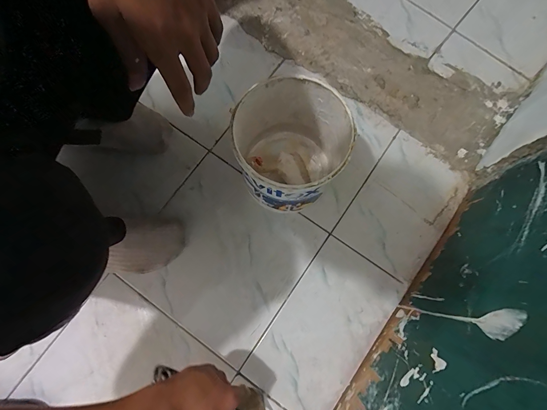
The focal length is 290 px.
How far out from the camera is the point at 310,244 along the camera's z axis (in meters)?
0.563

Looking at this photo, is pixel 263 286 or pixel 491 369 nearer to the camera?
pixel 491 369

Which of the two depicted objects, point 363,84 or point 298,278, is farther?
point 363,84

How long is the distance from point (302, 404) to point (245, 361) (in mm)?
121

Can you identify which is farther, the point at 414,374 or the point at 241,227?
the point at 241,227

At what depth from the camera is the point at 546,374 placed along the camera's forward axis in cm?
22.4

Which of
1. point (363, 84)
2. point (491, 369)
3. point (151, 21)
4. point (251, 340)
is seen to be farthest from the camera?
point (363, 84)

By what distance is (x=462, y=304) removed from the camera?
365mm

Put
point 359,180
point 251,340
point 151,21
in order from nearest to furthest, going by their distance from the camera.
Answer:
point 151,21, point 251,340, point 359,180

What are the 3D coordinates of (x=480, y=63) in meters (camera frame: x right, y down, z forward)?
(0.463, -0.315, 0.647)

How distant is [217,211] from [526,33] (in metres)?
0.845

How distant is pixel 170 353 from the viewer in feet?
1.677

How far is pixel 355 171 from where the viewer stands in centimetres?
58.0

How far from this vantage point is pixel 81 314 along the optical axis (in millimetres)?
520

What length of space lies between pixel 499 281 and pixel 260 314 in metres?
0.361

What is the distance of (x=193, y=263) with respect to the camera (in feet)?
1.806

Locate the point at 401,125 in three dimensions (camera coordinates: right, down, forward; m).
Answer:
(0.271, -0.169, 0.616)

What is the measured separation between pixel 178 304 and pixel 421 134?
59.6cm

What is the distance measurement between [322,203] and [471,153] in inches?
12.92

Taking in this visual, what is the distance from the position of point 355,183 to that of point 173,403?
456 millimetres

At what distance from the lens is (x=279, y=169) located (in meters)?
0.500

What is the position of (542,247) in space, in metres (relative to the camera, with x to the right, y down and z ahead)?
(0.291, 0.045, 0.314)

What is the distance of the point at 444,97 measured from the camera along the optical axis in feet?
2.029
